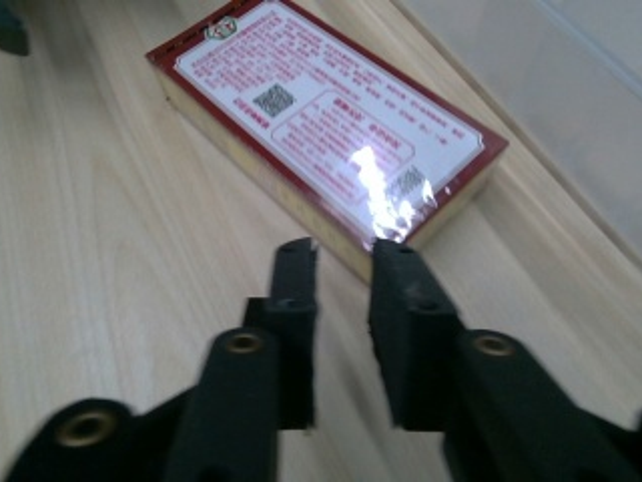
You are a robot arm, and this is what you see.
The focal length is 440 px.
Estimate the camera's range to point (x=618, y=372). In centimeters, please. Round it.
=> about 13 cm
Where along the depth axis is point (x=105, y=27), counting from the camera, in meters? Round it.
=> about 0.21 m
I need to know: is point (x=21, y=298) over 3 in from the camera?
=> yes
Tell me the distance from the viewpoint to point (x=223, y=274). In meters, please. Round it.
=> about 0.15 m
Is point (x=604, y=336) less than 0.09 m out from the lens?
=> no
